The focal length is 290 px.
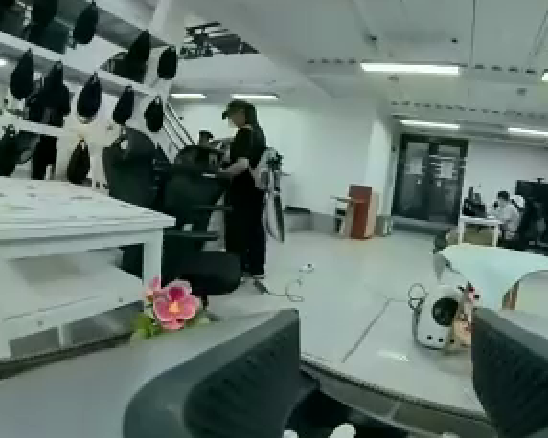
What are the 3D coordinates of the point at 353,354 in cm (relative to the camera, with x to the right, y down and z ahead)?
(41.8, 81.4, 163.8)

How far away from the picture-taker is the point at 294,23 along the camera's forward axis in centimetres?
322.3

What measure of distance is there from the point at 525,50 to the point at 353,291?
3.302 m

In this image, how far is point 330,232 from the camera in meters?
5.148

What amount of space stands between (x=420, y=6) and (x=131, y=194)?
9.441ft

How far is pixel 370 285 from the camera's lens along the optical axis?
2.763 metres

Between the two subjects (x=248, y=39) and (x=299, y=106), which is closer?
(x=248, y=39)

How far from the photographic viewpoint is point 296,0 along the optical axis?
8.817 ft

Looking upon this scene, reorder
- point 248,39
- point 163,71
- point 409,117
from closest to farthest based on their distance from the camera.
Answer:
1. point 163,71
2. point 248,39
3. point 409,117

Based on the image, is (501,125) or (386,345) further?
(501,125)

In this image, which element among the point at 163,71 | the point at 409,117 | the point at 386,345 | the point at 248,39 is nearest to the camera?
the point at 386,345

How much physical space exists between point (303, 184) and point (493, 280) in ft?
14.875

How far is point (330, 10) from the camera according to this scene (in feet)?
8.790

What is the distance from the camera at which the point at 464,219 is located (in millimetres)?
3412

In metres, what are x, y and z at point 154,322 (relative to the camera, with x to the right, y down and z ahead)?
(-0.171, 0.144, 0.424)

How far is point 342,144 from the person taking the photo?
4.852 meters

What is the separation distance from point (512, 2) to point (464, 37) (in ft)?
2.718

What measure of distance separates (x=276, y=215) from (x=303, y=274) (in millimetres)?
797

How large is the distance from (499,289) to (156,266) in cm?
125.3

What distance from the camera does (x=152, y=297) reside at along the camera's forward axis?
43.5 centimetres

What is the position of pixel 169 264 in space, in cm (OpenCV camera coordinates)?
(-45.9, 20.2, 134.9)

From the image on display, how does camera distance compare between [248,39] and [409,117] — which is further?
[409,117]

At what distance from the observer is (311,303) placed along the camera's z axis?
91.91 inches
